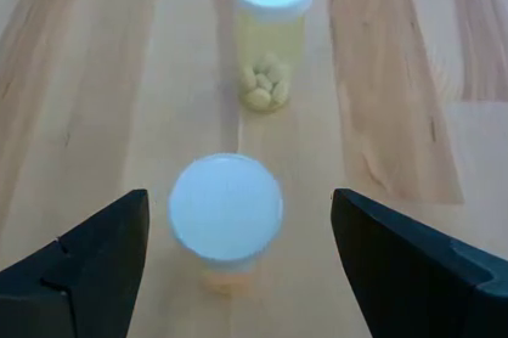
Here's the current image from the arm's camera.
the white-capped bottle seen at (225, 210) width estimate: 2.7 cm.
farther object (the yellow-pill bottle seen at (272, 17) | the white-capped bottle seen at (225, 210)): The yellow-pill bottle.
